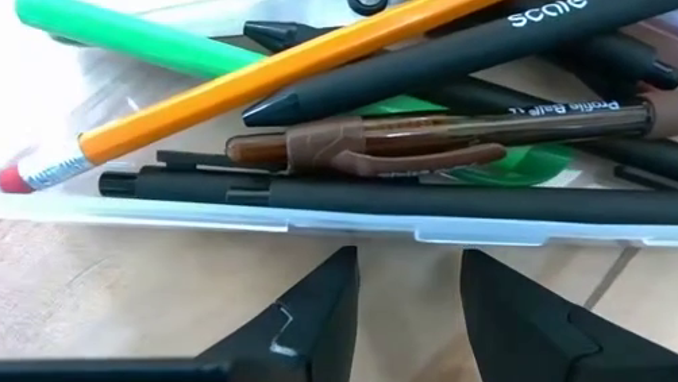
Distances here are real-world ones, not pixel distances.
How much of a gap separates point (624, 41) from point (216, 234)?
4.13 inches

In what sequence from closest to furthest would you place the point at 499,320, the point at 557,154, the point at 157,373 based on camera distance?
the point at 157,373 < the point at 499,320 < the point at 557,154

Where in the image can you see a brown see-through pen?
(474,135)

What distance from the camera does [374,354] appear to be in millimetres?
106

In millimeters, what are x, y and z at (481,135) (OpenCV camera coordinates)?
(30, -12, 90)

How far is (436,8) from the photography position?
8.7cm

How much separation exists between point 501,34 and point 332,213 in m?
0.049

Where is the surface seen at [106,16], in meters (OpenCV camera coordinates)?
(-0.049, -0.037, 0.095)

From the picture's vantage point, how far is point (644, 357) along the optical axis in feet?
0.178

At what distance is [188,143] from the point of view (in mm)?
112

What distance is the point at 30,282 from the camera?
0.107m

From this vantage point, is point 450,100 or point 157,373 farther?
point 450,100

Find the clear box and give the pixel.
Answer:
[380, 230]

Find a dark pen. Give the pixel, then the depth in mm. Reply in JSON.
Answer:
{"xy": [636, 14], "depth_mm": 82}

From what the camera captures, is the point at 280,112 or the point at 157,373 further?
the point at 280,112

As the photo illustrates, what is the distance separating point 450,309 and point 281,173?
54 millimetres

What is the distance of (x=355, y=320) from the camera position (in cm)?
9.9

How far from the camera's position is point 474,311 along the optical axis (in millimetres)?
92

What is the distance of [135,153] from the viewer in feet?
0.366

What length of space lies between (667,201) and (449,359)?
62mm
